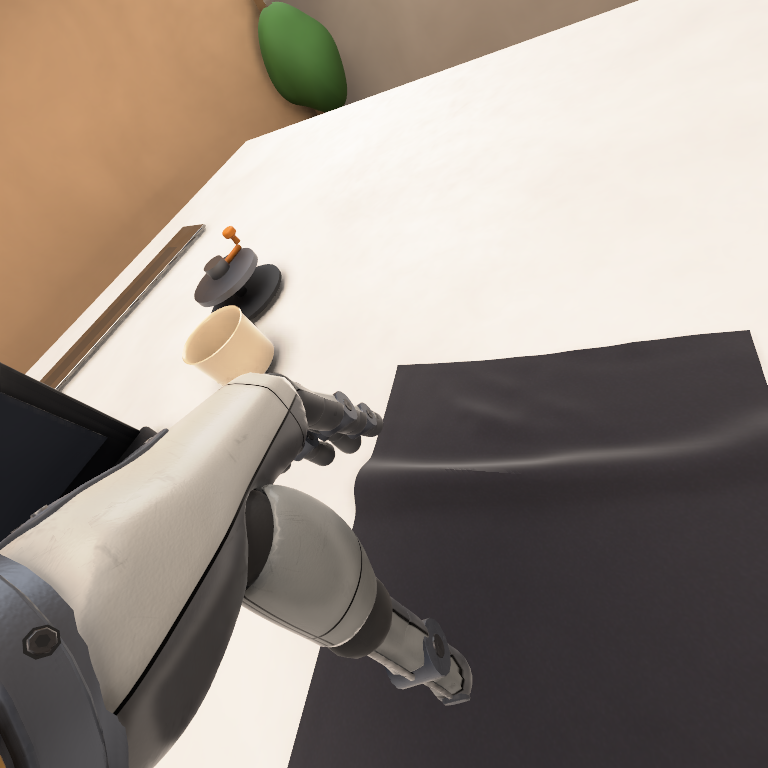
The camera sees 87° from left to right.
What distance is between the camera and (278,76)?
1639 mm

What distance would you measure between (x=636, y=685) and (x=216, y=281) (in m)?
0.671

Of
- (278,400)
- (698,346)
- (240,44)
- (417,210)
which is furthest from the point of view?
(240,44)

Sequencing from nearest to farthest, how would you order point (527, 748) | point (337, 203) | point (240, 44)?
point (527, 748)
point (337, 203)
point (240, 44)

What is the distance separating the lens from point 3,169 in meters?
1.142

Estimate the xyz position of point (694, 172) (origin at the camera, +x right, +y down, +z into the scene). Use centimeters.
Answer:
(31.2, -21.2, 40.1)

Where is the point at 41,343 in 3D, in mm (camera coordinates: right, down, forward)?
(-1096, -130, 1279)

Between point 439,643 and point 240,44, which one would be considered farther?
point 240,44

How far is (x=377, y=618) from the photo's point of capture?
0.111 meters

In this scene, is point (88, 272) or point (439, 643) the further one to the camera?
point (88, 272)

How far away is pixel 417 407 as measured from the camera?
0.396 metres

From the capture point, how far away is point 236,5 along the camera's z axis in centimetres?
152.3

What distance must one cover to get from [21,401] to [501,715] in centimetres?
52.5

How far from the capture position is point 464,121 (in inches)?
27.63

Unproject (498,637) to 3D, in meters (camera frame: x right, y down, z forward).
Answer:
(0.075, 0.165, 0.260)

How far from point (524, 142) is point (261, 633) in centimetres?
68.1

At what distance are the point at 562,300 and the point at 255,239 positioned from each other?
680mm

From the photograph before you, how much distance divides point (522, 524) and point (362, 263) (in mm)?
436

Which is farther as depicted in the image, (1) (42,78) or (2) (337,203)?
(1) (42,78)

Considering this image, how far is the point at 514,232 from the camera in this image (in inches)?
18.76

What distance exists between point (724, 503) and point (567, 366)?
0.143m

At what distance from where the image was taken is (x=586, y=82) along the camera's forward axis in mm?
588

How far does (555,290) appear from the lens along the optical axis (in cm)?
39.9
